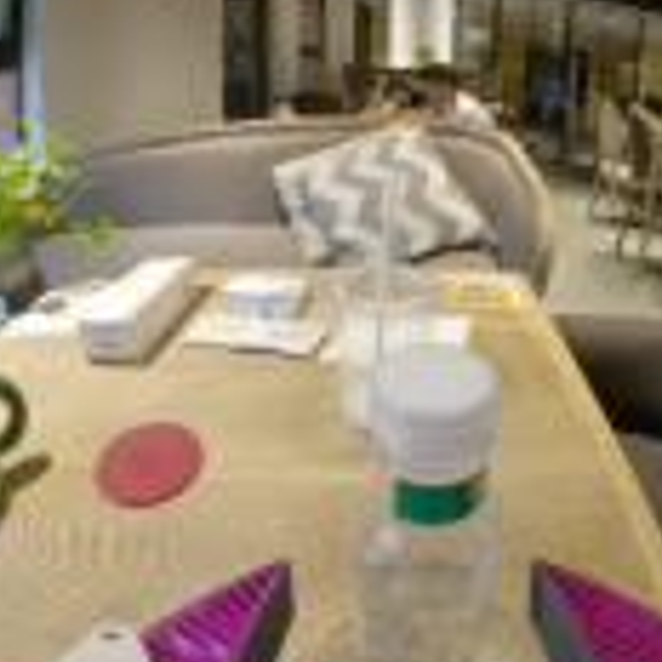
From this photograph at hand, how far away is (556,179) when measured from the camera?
16.330 feet

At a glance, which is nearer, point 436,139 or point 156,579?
point 156,579

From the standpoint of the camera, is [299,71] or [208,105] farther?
[299,71]

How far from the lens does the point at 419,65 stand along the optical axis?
4604 millimetres

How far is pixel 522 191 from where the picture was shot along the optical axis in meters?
1.14

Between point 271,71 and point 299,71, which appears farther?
point 299,71

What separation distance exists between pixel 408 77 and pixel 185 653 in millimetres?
4827

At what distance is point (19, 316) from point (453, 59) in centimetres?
542.7

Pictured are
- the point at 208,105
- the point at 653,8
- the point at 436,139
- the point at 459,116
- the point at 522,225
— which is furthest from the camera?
the point at 653,8

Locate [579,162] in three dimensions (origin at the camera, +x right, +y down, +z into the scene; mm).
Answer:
(2828, -2075, 5145)

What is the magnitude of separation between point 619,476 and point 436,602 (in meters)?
0.23

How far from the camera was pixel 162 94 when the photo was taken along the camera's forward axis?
2677 millimetres

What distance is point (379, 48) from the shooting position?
573.4 centimetres

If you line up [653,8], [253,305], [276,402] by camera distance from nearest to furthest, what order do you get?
[276,402]
[253,305]
[653,8]

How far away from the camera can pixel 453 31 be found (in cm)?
459.2

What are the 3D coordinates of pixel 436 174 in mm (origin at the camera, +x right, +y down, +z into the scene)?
(273, -432, 1291)

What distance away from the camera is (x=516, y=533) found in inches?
10.97

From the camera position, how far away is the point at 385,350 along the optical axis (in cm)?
33.4

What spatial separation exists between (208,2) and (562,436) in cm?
376.2

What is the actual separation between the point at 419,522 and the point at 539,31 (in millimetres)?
6645

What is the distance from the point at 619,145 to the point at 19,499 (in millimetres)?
4085

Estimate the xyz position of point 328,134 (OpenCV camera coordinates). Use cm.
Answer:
(-2.7, -63.1, 151.6)

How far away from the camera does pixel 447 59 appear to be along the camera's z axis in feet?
15.08
